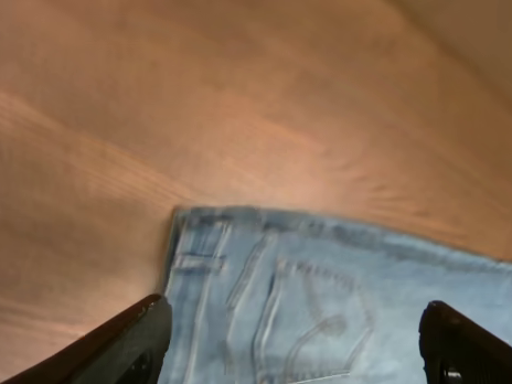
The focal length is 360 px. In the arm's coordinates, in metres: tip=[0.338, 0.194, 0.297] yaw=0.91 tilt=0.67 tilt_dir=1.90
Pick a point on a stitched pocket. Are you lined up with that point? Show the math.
Stitched pocket: at (315, 329)
Where the gripper would land, going straight down: (181, 239)
Gap right in the image ≈ 0.159 m
Gap up in the image ≈ -0.110 m
Image right, in the arm's axes = (cos(yaw), sin(yaw)) = (cos(0.91), sin(0.91)) = (0.614, 0.790)
Image up, in the arm's axes = (-sin(yaw), cos(yaw)) = (-0.790, 0.614)
Move = gap right · image right + gap up · image up = 0.159 · (0.614, 0.790) + (-0.110) · (-0.790, 0.614) = (0.185, 0.058) m
New position = tip + move = (0.338, 0.194) + (0.185, 0.058) = (0.523, 0.252) m
Length of the move = √(0.185² + 0.058²) = 0.194 m
Lined up (within 0.02 m)? 0.194 ≥ 0.02, so no
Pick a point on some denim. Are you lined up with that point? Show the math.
Denim: at (300, 290)
Where the gripper would land, going straight down: (181, 239)
Gap right in the image ≈ 0.140 m
Gap up in the image ≈ -0.062 m
Image right, in the arm's axes = (cos(yaw), sin(yaw)) = (cos(0.91), sin(0.91)) = (0.614, 0.790)
Image up, in the arm's axes = (-sin(yaw), cos(yaw)) = (-0.790, 0.614)
Move = gap right · image right + gap up · image up = 0.140 · (0.614, 0.790) + (-0.062) · (-0.790, 0.614) = (0.135, 0.073) m
New position = tip + move = (0.338, 0.194) + (0.135, 0.073) = (0.473, 0.267) m
Length of the move = √(0.135² + 0.073²) = 0.153 m
Lined up (within 0.02 m)? 0.153 ≥ 0.02, so no
